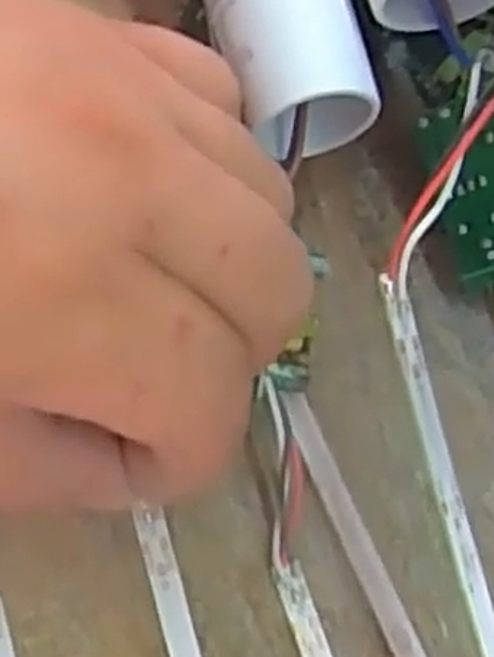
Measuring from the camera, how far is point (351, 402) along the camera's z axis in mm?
233

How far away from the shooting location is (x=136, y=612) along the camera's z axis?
21.7 cm

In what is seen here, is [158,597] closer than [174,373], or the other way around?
[174,373]

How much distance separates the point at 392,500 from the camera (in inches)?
8.89

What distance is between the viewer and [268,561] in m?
0.221

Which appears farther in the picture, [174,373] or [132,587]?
[132,587]

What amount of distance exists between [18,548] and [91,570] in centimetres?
1.6

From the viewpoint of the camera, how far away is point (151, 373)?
162 mm

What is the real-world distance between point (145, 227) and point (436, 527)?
4.02 inches

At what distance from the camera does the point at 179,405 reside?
17.0cm

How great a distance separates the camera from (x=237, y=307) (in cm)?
17.9

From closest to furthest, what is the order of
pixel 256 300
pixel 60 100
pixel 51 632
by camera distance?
pixel 60 100 < pixel 256 300 < pixel 51 632

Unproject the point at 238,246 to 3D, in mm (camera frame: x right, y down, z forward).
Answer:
(-1, -13, 176)

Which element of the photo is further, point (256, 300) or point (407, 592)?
point (407, 592)

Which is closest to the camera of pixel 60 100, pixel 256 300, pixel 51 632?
pixel 60 100

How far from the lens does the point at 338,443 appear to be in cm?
23.1

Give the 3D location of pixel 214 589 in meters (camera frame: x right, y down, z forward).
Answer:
(-0.007, 0.053, 0.219)

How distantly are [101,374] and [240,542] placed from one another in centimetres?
7.6

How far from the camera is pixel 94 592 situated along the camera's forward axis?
0.218m

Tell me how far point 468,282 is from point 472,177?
22 millimetres

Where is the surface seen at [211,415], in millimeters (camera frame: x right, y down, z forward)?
(-6, 14, 176)
